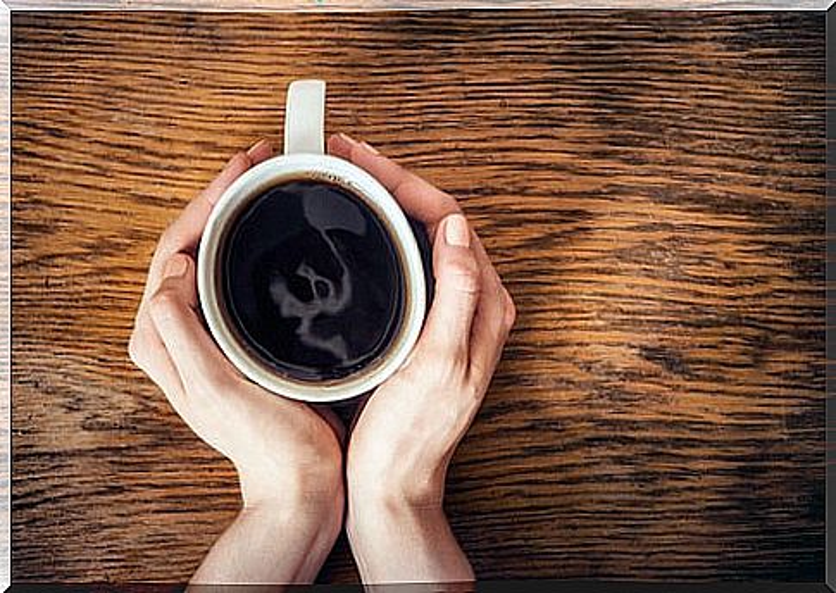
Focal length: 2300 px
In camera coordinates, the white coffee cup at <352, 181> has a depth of 90 centimetres.
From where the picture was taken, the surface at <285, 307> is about 91 centimetres away.
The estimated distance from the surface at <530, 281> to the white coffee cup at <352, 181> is 8 centimetres.
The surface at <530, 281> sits 91 centimetres from the camera.
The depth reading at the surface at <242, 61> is 91 centimetres.
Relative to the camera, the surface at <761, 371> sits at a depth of 92 centimetres.
